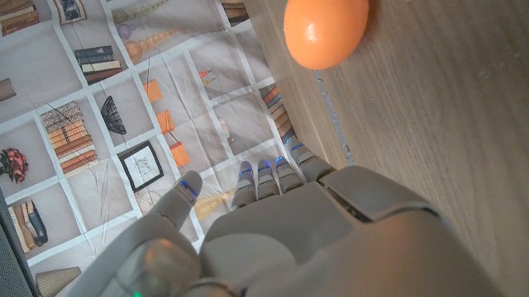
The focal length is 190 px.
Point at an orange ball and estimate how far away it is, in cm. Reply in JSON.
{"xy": [326, 23], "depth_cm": 14.6}
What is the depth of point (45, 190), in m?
0.509
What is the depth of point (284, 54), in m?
0.396
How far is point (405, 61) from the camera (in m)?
0.152
